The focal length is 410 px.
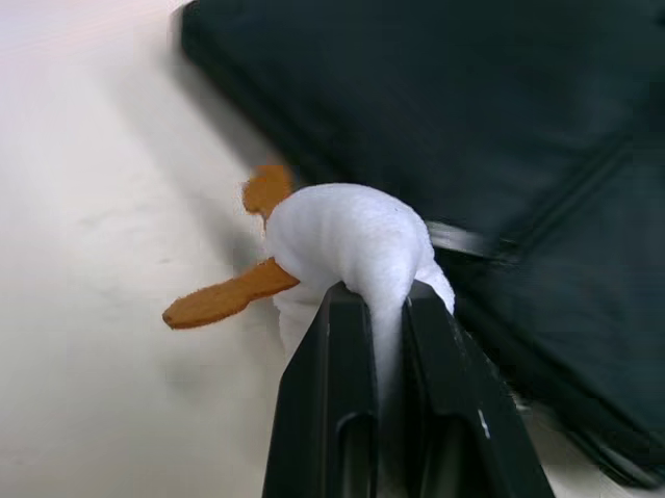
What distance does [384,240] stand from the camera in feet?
0.267

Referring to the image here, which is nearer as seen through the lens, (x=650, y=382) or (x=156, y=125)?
(x=650, y=382)

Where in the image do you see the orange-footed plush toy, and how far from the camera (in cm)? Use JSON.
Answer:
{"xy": [350, 243], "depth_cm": 8.5}

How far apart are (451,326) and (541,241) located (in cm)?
9.4

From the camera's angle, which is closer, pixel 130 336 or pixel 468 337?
pixel 468 337

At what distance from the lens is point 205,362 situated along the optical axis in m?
0.146

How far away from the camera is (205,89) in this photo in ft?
0.746

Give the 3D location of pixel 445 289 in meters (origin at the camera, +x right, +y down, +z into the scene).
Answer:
(0.026, 0.009, 0.096)

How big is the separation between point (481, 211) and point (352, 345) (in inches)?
4.01

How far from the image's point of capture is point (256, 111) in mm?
182

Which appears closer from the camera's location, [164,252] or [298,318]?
[298,318]

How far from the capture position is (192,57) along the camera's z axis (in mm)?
206

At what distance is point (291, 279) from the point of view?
10.5 centimetres

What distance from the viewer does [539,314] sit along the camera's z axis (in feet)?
0.427

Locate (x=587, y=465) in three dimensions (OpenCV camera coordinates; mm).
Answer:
(92, 78, 146)

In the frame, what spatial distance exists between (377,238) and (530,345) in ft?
0.262

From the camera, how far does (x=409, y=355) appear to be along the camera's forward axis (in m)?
0.067

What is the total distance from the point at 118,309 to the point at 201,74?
0.125 metres
